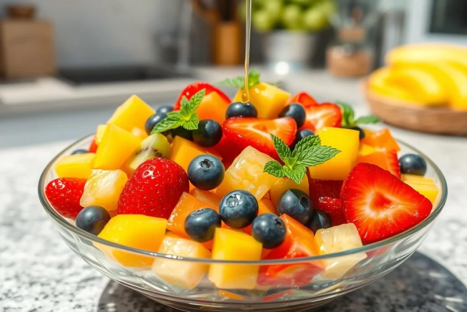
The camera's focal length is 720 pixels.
### Give the depth of the green mint garnish at <298, 157> relative to the camera. I need it in m. Leave out the unit.
0.335

### Given the yellow mango chunk at <132, 238> and the kiwi slice at <149, 151>, return the one farther from the camera.
kiwi slice

### Tell me the width of the halved strawberry at <381, 203> in the real world. I need it in m. Leave out the unit.
0.033

### Estimate depth: the blueberry at <238, 209>. I need it in m. Leave out the unit.
0.300

### How far is it from the blueberry at <238, 209> over to the yellow mango chunk at <132, 238> in m? Leave out the unit.
0.046

